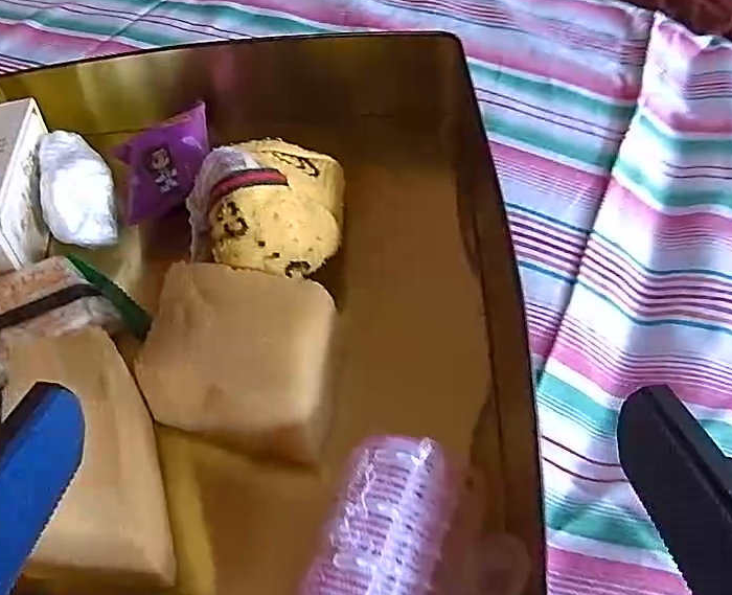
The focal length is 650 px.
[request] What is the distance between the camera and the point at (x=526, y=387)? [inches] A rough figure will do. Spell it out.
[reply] Seven inches.
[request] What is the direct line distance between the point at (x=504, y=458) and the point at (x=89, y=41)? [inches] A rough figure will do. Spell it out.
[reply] Sixteen inches.
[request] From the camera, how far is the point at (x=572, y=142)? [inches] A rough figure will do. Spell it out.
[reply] Thirteen inches.
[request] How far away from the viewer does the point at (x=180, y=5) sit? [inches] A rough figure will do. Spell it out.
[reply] Seventeen inches.
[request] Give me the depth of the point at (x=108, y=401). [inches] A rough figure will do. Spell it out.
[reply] Seven inches.
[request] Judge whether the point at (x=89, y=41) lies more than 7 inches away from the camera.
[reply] Yes.
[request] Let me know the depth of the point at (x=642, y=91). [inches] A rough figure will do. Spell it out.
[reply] Thirteen inches.
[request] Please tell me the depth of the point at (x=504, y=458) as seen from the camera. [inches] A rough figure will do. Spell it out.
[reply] Nine inches.
